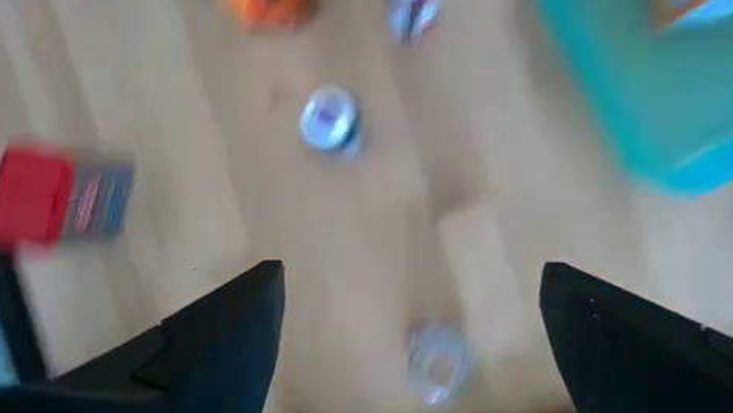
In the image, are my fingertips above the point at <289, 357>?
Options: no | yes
yes
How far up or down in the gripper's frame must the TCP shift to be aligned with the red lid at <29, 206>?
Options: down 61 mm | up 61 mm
down 61 mm
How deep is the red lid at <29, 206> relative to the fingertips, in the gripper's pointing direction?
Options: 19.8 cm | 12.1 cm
19.8 cm
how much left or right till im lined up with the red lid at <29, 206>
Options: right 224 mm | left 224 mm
left 224 mm
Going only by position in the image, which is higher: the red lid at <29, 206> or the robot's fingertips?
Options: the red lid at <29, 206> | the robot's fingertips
the red lid at <29, 206>
